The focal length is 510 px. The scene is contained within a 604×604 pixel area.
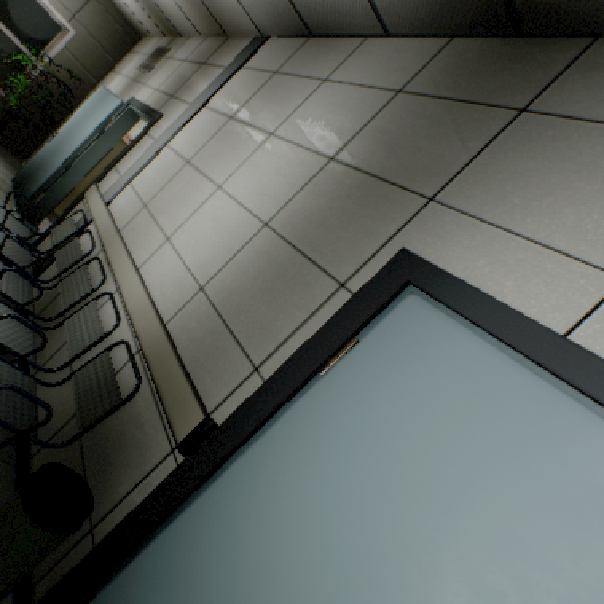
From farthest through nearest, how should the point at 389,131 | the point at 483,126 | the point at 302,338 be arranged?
1. the point at 389,131
2. the point at 483,126
3. the point at 302,338

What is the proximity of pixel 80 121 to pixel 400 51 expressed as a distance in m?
5.70

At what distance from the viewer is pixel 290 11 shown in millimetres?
3929

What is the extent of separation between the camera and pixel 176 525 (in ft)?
5.89

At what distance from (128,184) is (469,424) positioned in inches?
159

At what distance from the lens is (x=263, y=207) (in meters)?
2.86

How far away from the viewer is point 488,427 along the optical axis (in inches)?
55.1

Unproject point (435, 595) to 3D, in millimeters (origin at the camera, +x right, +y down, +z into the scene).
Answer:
(311, 695, 1221)

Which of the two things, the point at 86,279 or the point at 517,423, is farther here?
the point at 86,279

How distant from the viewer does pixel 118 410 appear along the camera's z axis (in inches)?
97.7

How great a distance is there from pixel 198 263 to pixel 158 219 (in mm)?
973

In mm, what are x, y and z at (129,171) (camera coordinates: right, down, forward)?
(-1647, -1235, 4745)

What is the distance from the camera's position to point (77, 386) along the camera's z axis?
8.60 feet

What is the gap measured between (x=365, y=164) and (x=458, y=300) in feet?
3.55

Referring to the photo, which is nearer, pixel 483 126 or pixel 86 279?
pixel 483 126

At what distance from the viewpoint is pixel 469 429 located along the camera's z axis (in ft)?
4.67

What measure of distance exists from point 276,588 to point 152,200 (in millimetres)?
3241

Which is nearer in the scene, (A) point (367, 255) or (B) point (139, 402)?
(A) point (367, 255)

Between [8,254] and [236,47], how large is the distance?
3.05 metres

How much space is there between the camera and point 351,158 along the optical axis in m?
2.64

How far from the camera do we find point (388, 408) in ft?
5.26

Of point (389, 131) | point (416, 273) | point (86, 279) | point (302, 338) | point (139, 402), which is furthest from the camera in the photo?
point (86, 279)

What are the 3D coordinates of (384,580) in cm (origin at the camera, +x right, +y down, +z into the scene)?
(21, 71, 130)
